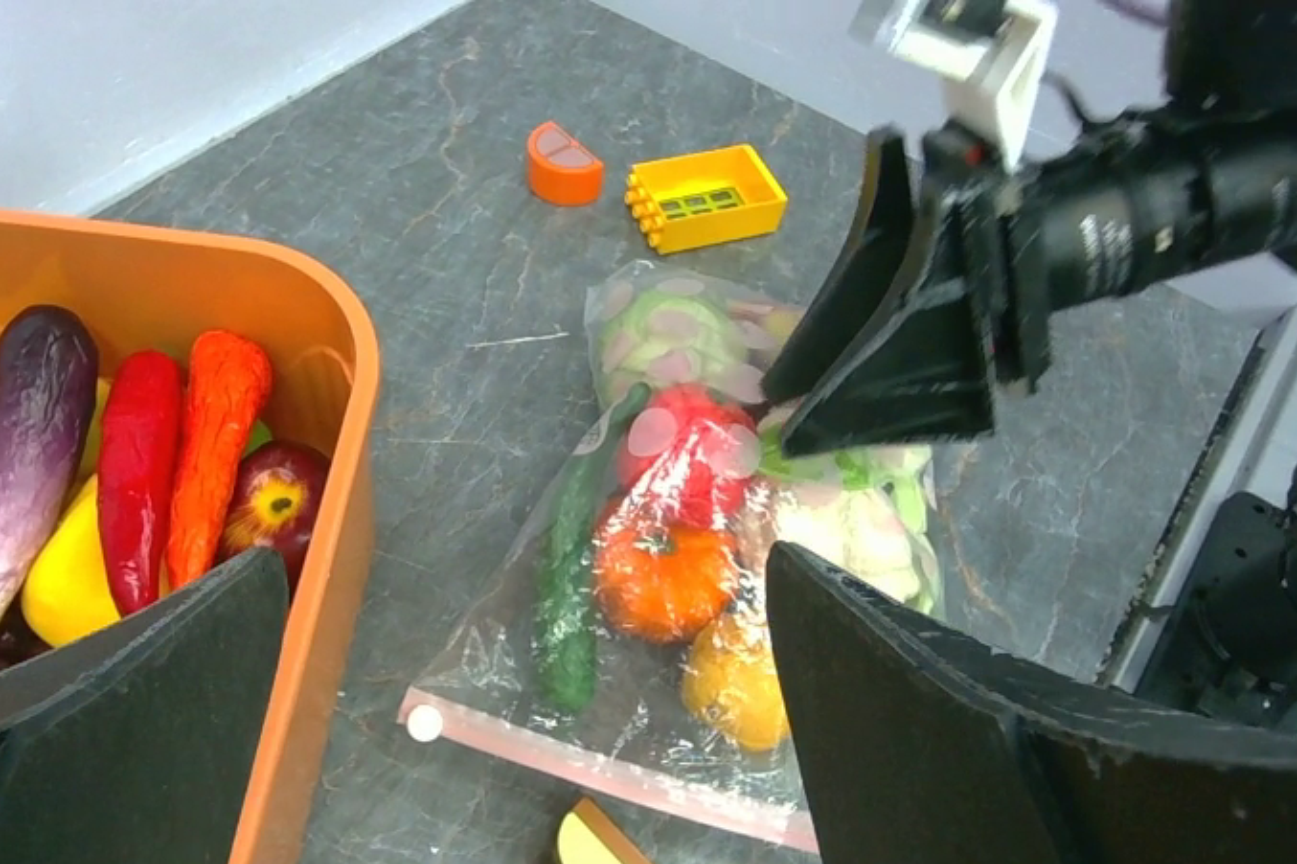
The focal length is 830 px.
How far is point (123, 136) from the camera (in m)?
0.62
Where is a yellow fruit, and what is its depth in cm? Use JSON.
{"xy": [727, 688], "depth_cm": 37.0}
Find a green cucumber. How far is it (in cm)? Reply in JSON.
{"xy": [564, 621], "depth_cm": 39.5}
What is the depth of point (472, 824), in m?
0.40
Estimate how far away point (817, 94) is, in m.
0.73
